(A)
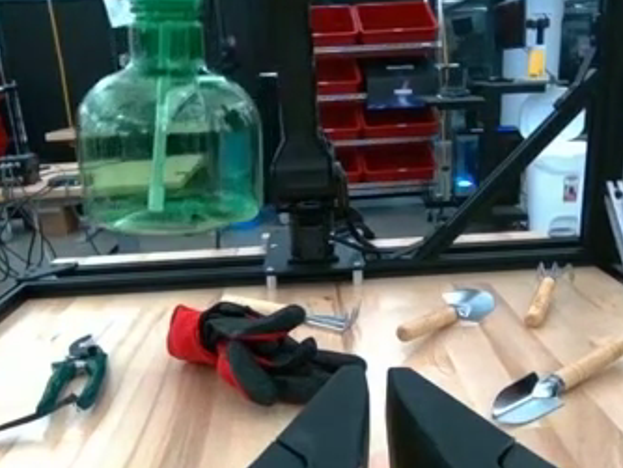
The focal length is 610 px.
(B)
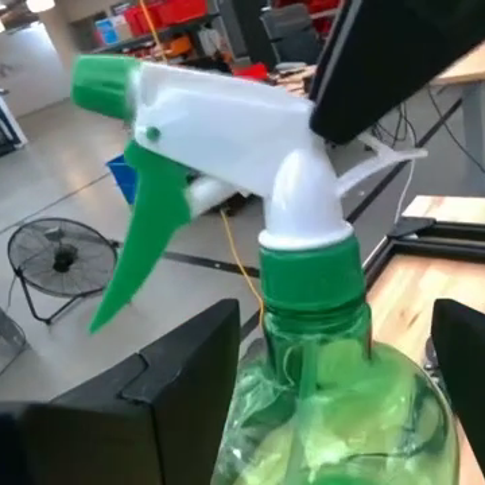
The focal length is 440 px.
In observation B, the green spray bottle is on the right.
